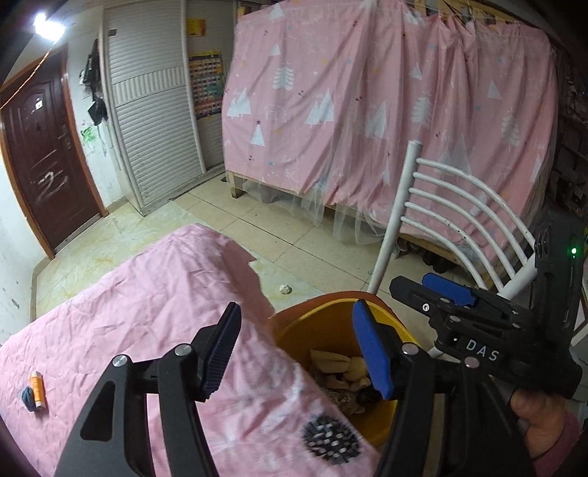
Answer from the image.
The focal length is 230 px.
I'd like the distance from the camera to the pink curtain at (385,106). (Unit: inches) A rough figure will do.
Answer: It's roughly 36in from the lens.
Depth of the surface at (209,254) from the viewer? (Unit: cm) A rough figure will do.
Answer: Estimated at 28cm.
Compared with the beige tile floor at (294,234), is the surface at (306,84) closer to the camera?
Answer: Yes.
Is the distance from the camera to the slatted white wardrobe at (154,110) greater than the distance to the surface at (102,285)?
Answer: Yes.
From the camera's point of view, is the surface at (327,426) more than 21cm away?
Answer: No.
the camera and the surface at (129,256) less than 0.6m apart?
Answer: No.
